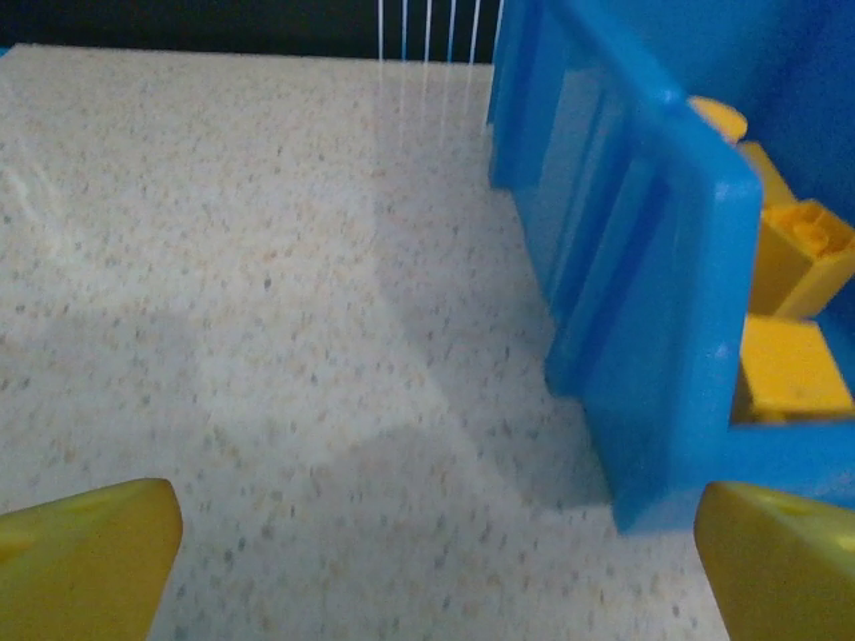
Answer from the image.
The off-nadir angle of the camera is 42°.
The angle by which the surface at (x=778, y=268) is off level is 87°.
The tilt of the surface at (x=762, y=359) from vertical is 88°.
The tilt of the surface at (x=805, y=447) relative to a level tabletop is 10°.
